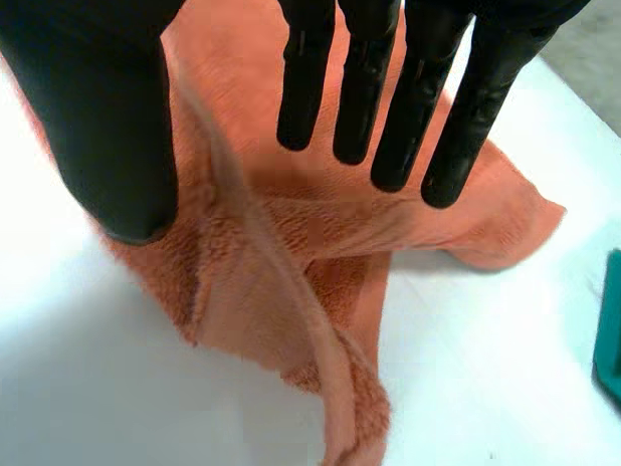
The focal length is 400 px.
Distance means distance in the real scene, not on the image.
Pixel <588, 181> from pixel <477, 419>, distance?
Answer: 34.2 cm
Pixel <612, 307> from pixel <448, 456>, distance?
Answer: 20.5 cm
Pixel <45, 404> from pixel <603, 327>, distance?
Answer: 32.7 cm
What's the distance from my viewpoint to pixel <612, 307>?
Answer: 29.3 cm
Find the distance between pixel <97, 452> and the camera.
Answer: 12.0 cm
what depth is pixel <45, 404> at
Answer: 12.1 cm
